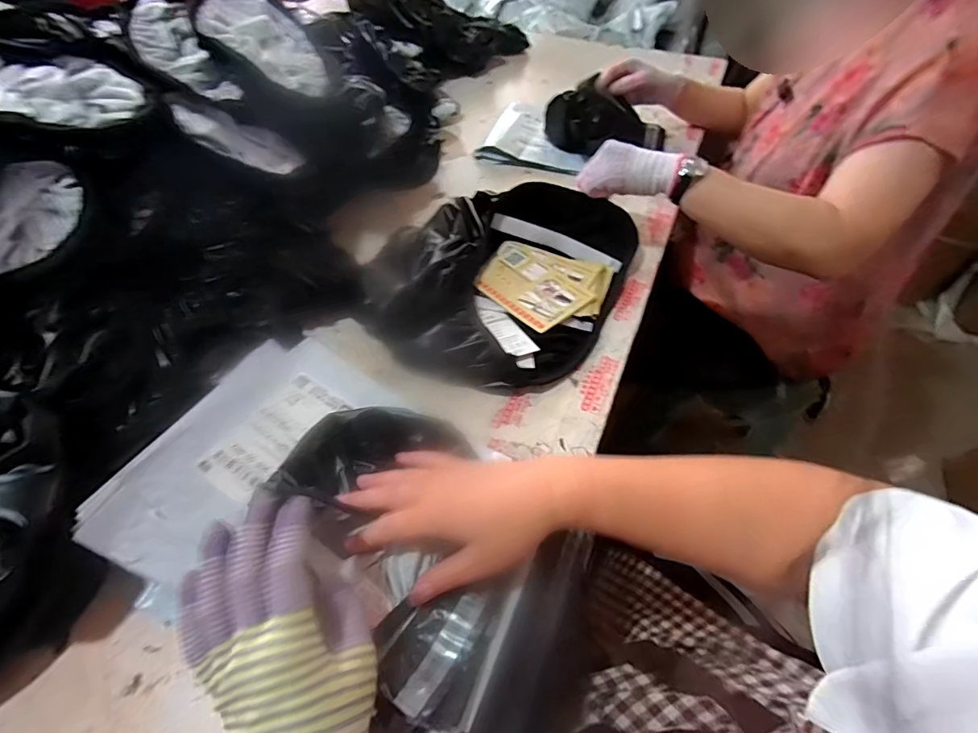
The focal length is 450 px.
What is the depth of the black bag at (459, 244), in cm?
56.4
